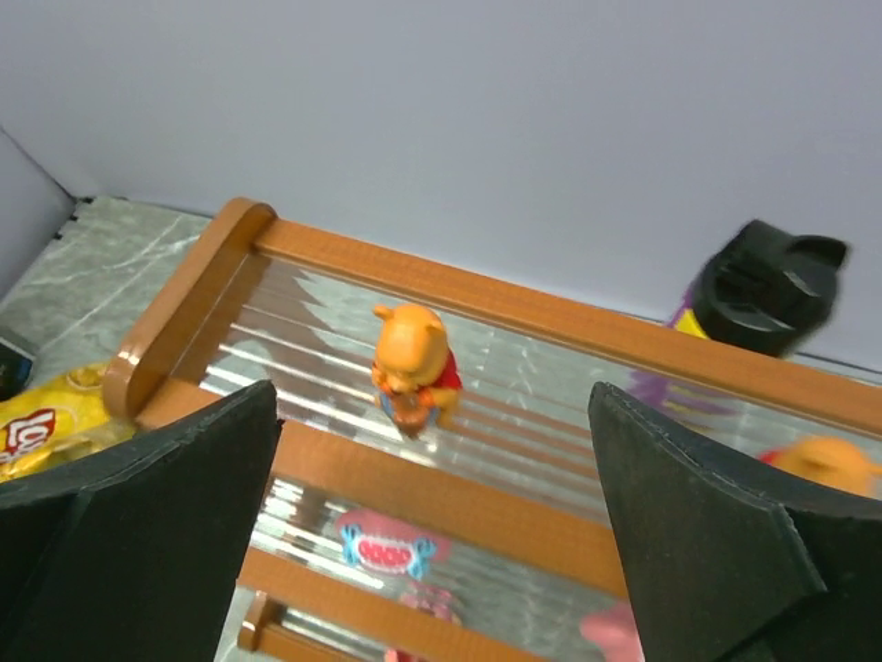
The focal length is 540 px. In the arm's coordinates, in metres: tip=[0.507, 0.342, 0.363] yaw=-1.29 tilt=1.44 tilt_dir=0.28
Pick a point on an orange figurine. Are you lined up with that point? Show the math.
Orange figurine: pixel (415, 375)
Going straight down, the gripper lands at: (440, 465)
Offset right in the picture ≈ -0.007 m
Offset up in the picture ≈ 0.016 m
Picture right, in the arm's axes = (cos(yaw), sin(yaw)) = (cos(-1.29), sin(-1.29)) = (0.277, -0.961)
Picture up, in the arm's axes = (-sin(yaw), cos(yaw)) = (0.961, 0.277)
Move = offset right × picture right + offset up × picture up = -0.007 × (0.277, -0.961) + 0.016 × (0.961, 0.277) = (0.013, 0.011) m
Target = tip + move = (0.507, 0.342) + (0.013, 0.011) = (0.520, 0.353) m
Distance to move = √(0.013² + 0.011²) = 0.017 m
Lined up (within 0.02 m)? 0.017 < 0.02, so yes
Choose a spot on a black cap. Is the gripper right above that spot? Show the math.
Black cap: pixel (764, 293)
Going straight down, the gripper lands at: (440, 465)
Offset right in the picture ≈ 0.155 m
Offset up in the picture ≈ 0.092 m
Picture right, in the arm's axes = (cos(yaw), sin(yaw)) = (cos(-1.29), sin(-1.29)) = (0.277, -0.961)
Picture up, in the arm's axes = (-sin(yaw), cos(yaw)) = (0.961, 0.277)
Move = offset right × picture right + offset up × picture up = 0.155 × (0.277, -0.961) + 0.092 × (0.961, 0.277) = (0.131, -0.123) m
Target = tip + move = (0.507, 0.342) + (0.131, -0.123) = (0.638, 0.219) m
Distance to move = √(0.131² + (-0.123)²) = 0.180 m
Lined up (within 0.02 m)? 0.180 ≥ 0.02, so no
